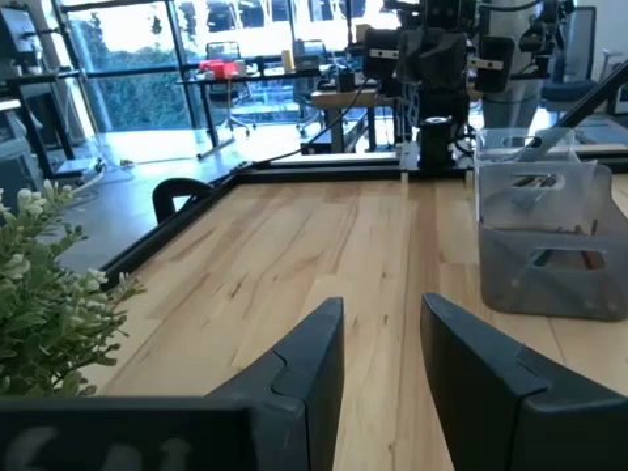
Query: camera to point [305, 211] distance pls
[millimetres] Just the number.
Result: 637
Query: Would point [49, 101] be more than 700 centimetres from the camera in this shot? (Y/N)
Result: N
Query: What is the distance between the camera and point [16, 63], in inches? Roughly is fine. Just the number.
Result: 142
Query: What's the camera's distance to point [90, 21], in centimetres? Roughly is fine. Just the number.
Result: 446
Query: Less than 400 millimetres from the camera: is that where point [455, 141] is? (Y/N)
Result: N
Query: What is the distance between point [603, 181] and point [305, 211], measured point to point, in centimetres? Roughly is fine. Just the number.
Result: 38
